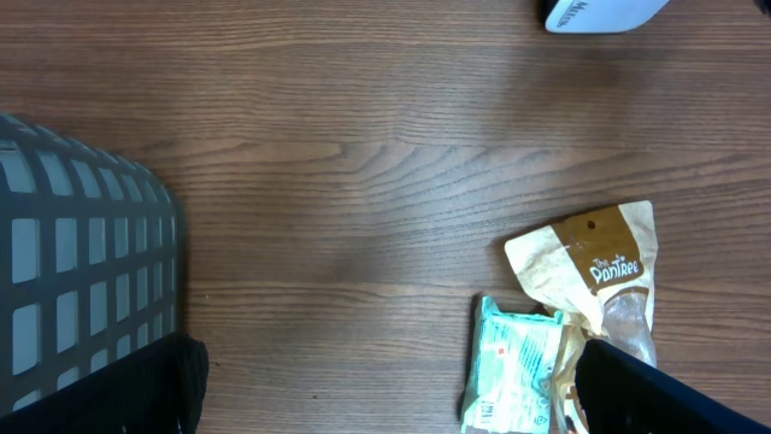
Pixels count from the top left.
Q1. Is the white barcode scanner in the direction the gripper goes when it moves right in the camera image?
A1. yes

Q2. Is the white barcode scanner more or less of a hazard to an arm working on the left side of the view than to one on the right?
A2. less

